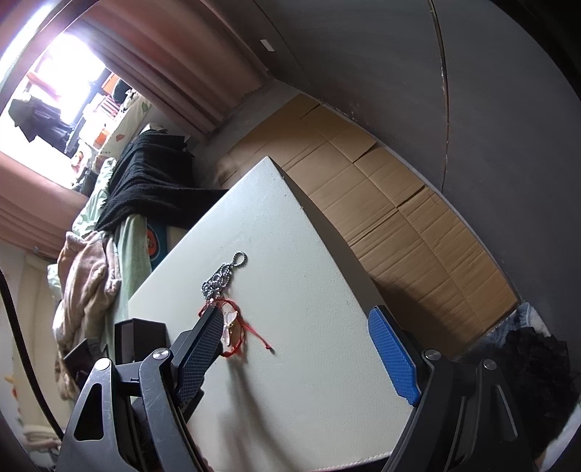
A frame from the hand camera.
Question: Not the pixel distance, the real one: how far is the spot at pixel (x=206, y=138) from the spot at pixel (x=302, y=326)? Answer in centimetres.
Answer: Approx. 159.4cm.

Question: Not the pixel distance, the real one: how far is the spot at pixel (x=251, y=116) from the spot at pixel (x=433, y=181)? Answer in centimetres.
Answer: Approx. 113.6cm.

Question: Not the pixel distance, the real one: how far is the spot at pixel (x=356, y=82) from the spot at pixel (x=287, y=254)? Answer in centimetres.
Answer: Approx. 62.5cm.

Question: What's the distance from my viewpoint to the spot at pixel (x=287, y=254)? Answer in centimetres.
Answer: Approx. 22.1cm.

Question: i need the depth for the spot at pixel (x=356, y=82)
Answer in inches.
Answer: Approx. 20.5in.

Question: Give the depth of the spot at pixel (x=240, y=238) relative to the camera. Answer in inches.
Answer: Approx. 10.4in.

